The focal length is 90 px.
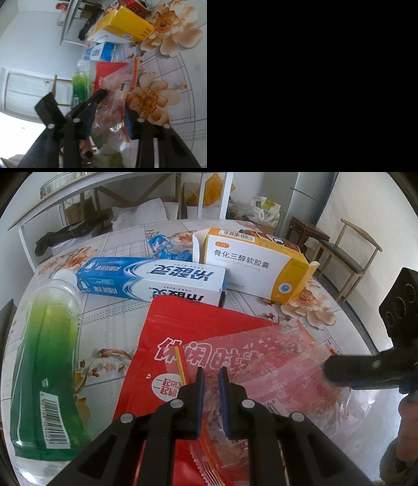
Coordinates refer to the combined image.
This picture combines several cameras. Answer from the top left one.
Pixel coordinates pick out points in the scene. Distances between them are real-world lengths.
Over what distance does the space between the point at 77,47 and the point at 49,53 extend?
1.768 ft

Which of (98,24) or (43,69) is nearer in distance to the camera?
(98,24)

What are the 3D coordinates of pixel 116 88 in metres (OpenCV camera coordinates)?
(0.026, 0.009, 0.175)

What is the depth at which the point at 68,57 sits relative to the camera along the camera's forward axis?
145.5cm

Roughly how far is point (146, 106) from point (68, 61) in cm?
158.2

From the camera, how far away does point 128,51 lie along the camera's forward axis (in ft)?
0.520

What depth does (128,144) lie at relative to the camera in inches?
4.69

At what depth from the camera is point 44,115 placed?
135mm

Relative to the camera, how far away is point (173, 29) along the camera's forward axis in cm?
7.2

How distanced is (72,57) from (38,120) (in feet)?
4.788

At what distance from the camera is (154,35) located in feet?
0.344

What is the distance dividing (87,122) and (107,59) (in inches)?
5.96

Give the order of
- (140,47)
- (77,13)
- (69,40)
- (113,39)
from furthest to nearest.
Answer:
(77,13)
(69,40)
(113,39)
(140,47)

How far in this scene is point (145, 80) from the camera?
4.61 inches

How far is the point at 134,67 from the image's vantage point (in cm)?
13.9

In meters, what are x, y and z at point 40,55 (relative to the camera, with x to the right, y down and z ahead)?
(-1.142, -0.497, 1.236)

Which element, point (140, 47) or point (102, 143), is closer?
point (140, 47)
